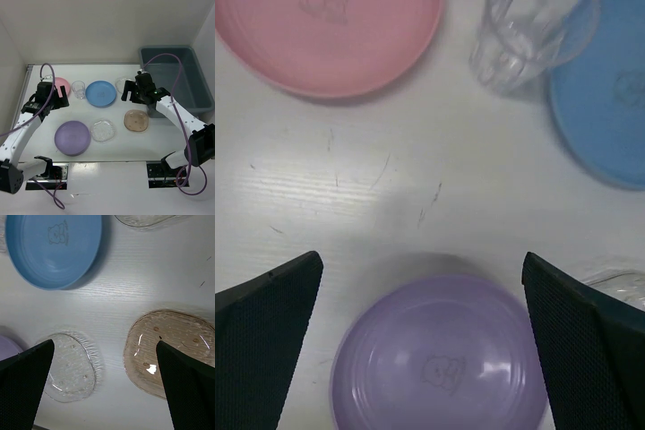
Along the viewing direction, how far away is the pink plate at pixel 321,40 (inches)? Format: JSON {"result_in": 12.1}
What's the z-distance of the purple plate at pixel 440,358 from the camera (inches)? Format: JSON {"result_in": 12.7}
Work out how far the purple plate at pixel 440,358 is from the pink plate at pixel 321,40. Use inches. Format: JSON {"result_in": 11.9}
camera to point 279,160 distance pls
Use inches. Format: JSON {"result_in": 12.1}
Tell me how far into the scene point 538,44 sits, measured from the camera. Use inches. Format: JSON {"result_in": 13.0}
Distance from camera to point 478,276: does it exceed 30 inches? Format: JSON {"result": false}
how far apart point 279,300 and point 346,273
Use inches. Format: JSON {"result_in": 8.3}
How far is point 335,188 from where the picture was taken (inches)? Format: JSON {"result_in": 12.3}
